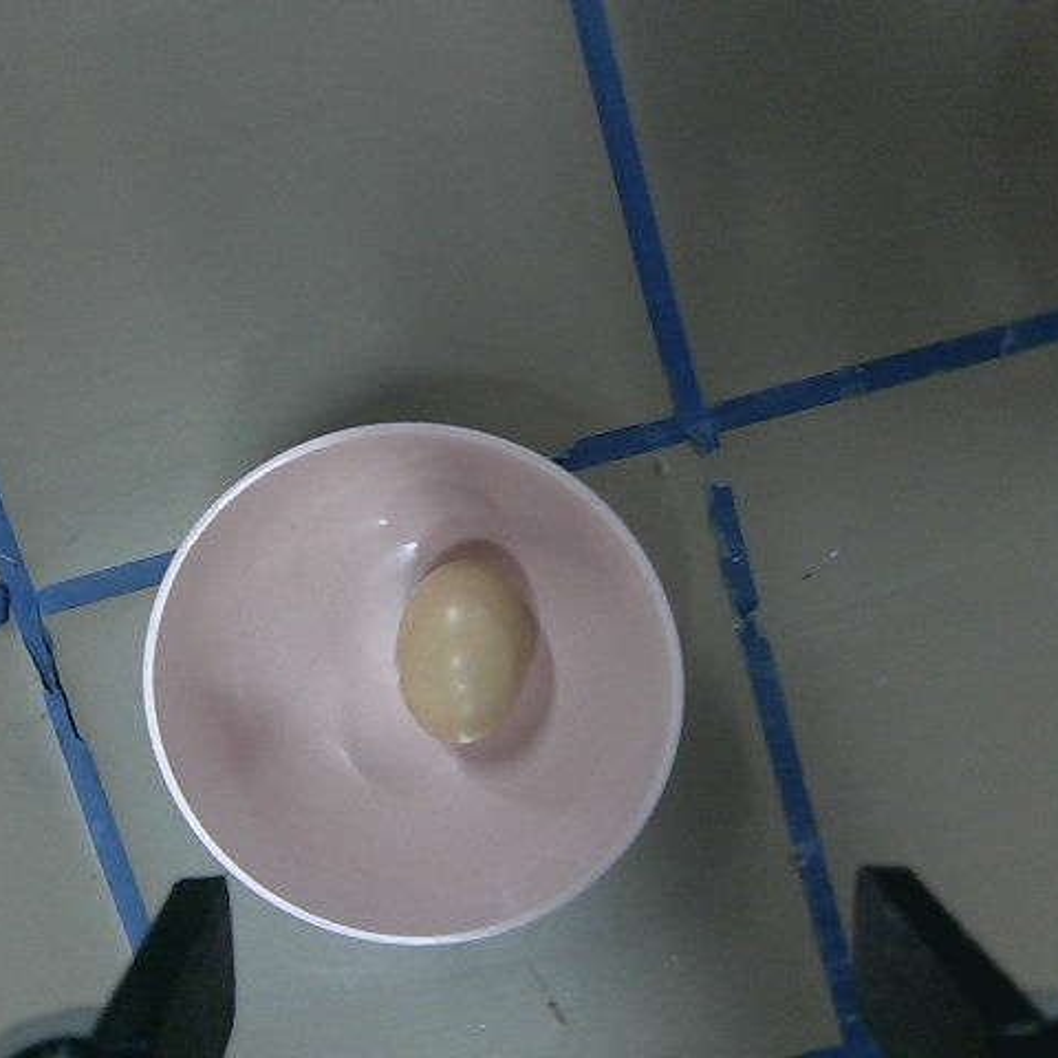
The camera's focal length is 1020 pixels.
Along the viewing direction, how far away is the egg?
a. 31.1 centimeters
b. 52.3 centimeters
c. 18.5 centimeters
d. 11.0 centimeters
a
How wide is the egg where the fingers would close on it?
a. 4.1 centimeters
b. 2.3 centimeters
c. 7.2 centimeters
a
